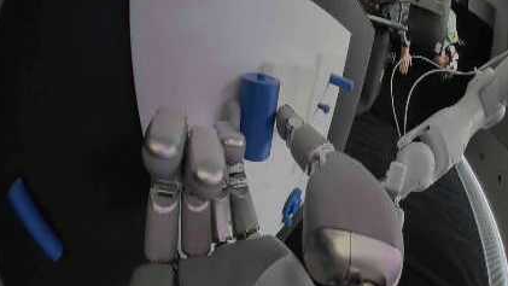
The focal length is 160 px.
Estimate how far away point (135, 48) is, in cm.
6.9
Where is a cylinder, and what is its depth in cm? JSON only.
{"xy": [258, 92], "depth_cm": 12.7}
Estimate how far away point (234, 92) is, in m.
0.137
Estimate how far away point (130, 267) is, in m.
0.113
